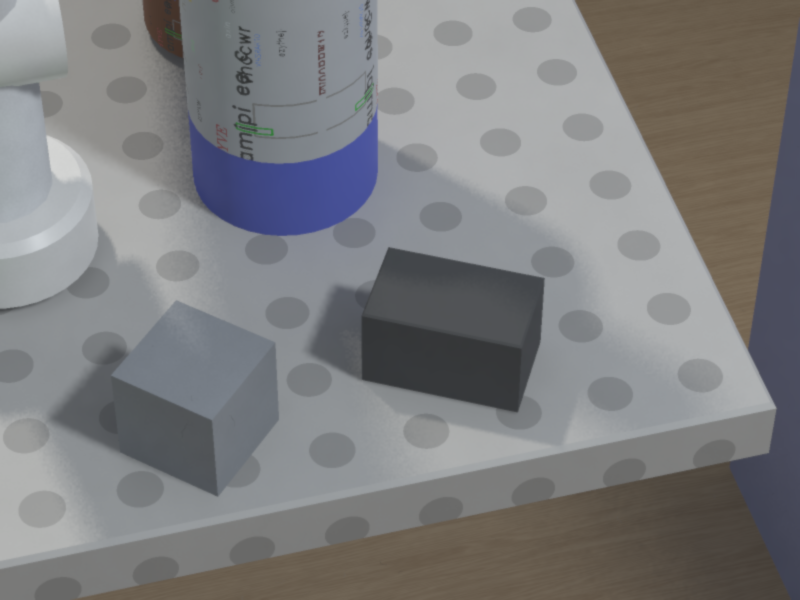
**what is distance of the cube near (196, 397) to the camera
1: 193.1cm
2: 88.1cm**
2

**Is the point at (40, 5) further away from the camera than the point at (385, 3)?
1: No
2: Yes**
1

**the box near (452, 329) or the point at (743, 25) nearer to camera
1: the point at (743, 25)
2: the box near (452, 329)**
2

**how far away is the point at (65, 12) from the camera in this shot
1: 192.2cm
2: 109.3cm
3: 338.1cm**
2

